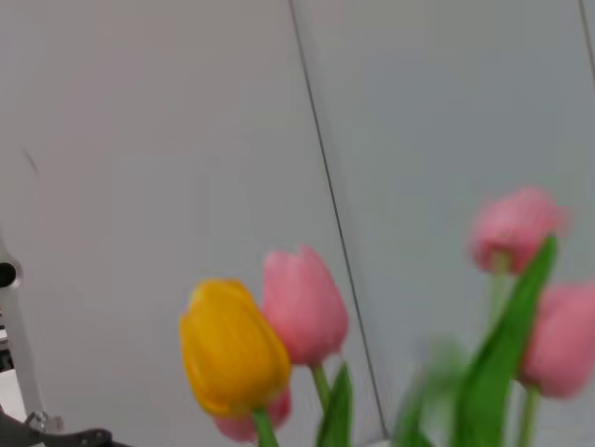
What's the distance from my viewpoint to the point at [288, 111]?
Maybe 0.737 m.
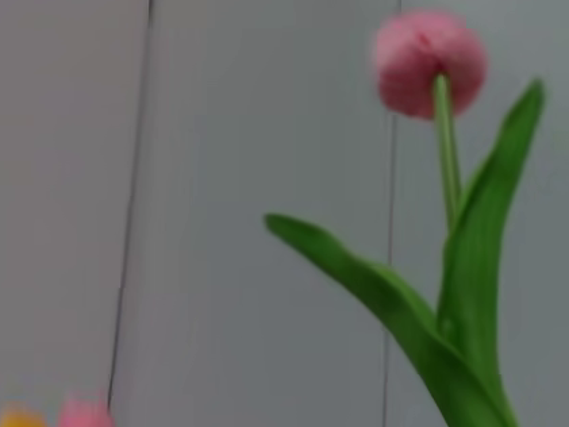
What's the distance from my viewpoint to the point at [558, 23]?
Maybe 0.617 m.
